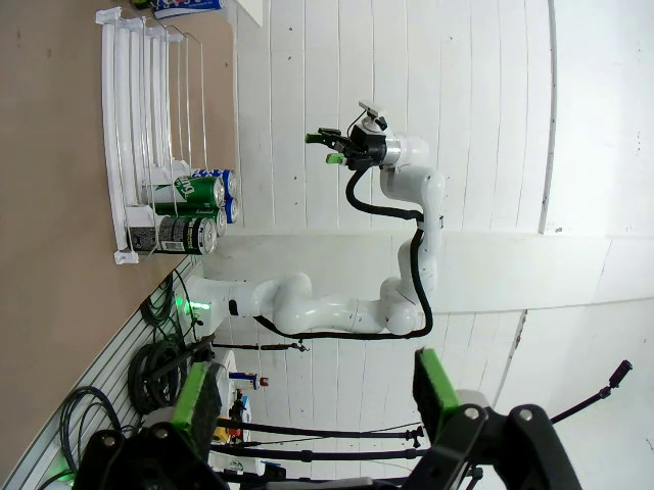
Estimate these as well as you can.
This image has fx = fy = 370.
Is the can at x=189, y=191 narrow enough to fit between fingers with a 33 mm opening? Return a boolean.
false
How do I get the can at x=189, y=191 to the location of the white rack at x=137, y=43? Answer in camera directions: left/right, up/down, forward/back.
left: 91 mm, up: 244 mm, back: 72 mm
